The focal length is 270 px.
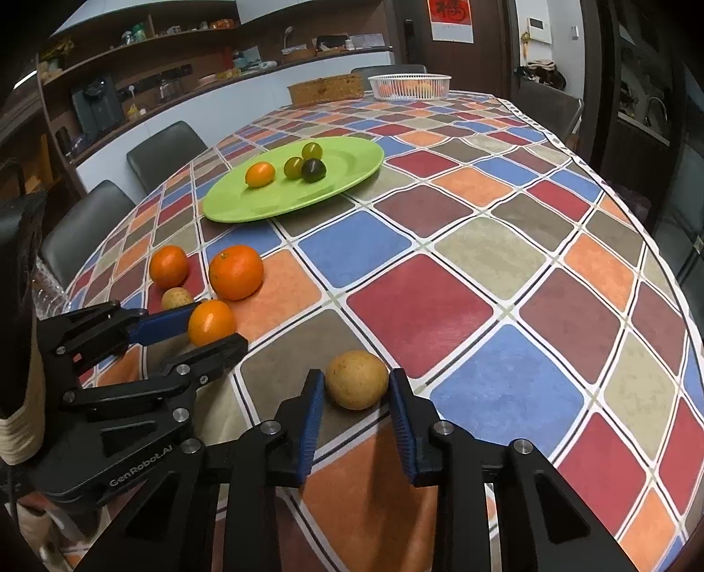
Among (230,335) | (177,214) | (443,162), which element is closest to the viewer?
(230,335)

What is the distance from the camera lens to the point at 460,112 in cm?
46.9

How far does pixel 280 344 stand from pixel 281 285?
48 millimetres

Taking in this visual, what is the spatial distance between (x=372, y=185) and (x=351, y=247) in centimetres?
10.0

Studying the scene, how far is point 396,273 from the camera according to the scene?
0.570 ft

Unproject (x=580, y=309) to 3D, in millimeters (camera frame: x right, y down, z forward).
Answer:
(146, 4, 132)

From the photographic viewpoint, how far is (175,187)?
425mm

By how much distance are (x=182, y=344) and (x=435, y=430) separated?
17.1cm

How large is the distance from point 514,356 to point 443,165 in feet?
0.79

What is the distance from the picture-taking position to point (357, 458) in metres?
0.11

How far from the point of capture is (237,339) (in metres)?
0.14

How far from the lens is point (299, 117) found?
61.2cm

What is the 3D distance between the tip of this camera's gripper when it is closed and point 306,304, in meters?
0.06

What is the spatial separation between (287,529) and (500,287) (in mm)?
177

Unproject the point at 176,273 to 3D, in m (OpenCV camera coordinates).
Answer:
(-0.151, -0.025, 0.191)

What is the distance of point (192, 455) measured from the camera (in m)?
0.06

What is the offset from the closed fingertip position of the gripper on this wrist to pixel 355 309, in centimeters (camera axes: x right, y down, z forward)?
(-0.2, -3.3, 3.0)

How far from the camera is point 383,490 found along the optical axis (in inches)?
3.76

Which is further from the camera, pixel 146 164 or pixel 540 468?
pixel 146 164

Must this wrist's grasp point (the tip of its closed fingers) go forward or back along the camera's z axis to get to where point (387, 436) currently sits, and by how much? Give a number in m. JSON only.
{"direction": "back", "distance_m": 0.018}

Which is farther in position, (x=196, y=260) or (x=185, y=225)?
(x=185, y=225)

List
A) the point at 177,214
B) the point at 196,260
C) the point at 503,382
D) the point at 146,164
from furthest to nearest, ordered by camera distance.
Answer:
the point at 146,164
the point at 177,214
the point at 196,260
the point at 503,382

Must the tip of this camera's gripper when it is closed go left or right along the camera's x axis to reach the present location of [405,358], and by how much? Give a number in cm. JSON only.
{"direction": "right", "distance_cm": 2.4}

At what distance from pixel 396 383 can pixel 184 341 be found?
0.15 m

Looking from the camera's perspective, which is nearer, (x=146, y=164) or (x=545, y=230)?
(x=545, y=230)

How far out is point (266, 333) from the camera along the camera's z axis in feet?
0.52

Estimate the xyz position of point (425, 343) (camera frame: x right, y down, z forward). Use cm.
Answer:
(3.6, 2.1, 13.8)
